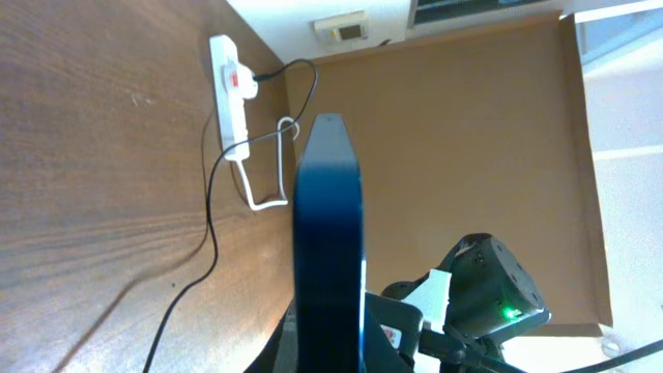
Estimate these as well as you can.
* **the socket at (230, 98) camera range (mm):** 557
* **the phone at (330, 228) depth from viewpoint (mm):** 56
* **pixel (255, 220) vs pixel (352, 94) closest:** pixel (255, 220)
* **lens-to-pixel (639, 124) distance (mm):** 1940
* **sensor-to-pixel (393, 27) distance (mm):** 850
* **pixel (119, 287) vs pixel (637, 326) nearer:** pixel (119, 287)
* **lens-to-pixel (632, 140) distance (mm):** 1952
